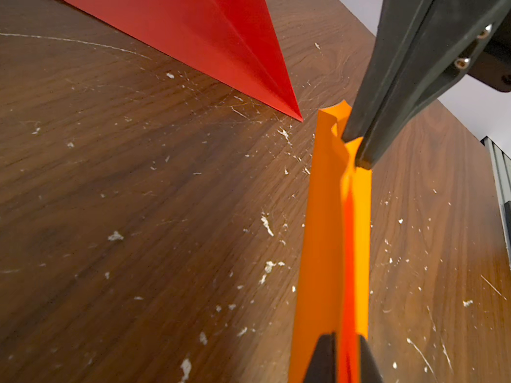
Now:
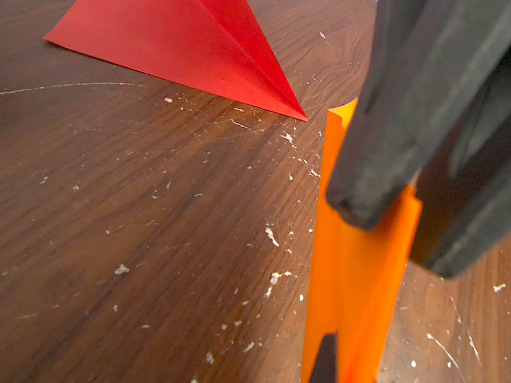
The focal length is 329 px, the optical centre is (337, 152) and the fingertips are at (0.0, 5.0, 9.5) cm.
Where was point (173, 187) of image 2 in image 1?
[172, 161]
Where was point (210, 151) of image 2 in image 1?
[210, 133]
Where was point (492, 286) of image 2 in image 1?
[462, 300]
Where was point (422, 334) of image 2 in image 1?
[402, 338]
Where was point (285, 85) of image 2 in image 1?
[286, 83]
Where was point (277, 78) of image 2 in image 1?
[278, 75]
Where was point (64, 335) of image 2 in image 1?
[50, 296]
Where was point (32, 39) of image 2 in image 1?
out of view
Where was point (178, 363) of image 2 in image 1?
[170, 341]
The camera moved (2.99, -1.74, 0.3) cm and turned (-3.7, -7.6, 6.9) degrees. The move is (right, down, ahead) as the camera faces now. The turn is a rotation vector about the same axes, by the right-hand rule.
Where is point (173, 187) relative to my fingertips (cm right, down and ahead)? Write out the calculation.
Same point in image 1: (172, 161)
Lens distortion: small
Corrected for the turn = (172, 161) rotated by (3.7, 7.6, -6.9) degrees = (224, 156)
Shift in x = 224 - 173 = 51 px
Pixels from centre = 224 - 337 = -113 px
Depth = (focal length · move right - pixels from centre · move ahead) / shift = (329 · 2.99 - (-113) · 0.3) / 51 = (983.71 - (-33.9)) / 51 = 1017.61 / 51 = 20.0 cm
Right of the camera ≈ -10.0 cm
Down from the camera ≈ 1.9 cm
From the fingertips = (right, down, depth) - fingertips = (-10.0, 1.9, 20.0) - (0.0, 5.0, 9.5) = (-10.0, -3.1, 10.5) cm
Would closing now pinch that exact spot? no
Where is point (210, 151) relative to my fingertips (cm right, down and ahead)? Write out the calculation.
Same point in image 1: (210, 133)
Lens distortion: small
Corrected for the turn = (210, 133) rotated by (3.7, 7.6, -6.9) degrees = (255, 125)
Shift in x = 255 - 210 = 45 px
Pixels from centre = 255 - 337 = -82 px
Depth = (focal length · move right - pixels from centre · move ahead) / shift = (329 · 2.99 - (-82) · 0.3) / 45 = (983.71 - (-24.6)) / 45 = 1008.31 / 45 = 22.4 cm
Right of the camera = (x - centre x) · depth / focal length = (210 - 337) · 22.4 / 329 = -8.6 cm
Down from the camera = (y - centre y) · depth / focal length = (151 - 152) · 22.4 / 329 = -0.1 cm
From the fingertips = (right, down, depth) - fingertips = (-8.6, -0.1, 22.4) - (0.0, 5.0, 9.5) = (-8.6, -5.1, 12.9) cm
Would closing now pinch that exact spot? no
